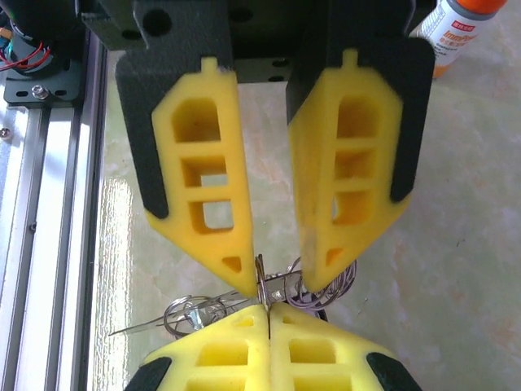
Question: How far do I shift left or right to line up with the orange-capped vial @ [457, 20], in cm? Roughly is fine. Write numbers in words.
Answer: eighteen centimetres to the right

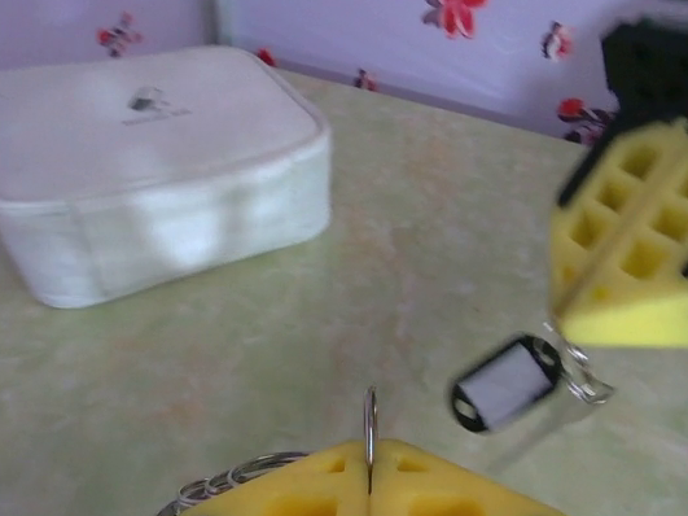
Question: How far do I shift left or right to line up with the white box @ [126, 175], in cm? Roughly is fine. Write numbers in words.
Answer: seventeen centimetres to the left

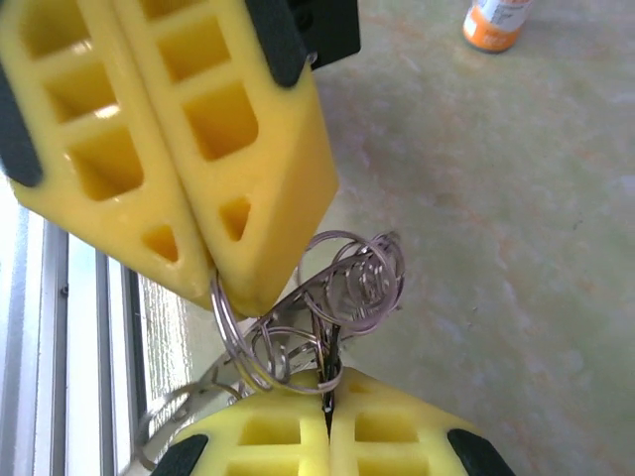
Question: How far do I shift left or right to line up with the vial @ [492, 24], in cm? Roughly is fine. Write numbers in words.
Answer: sixteen centimetres to the right

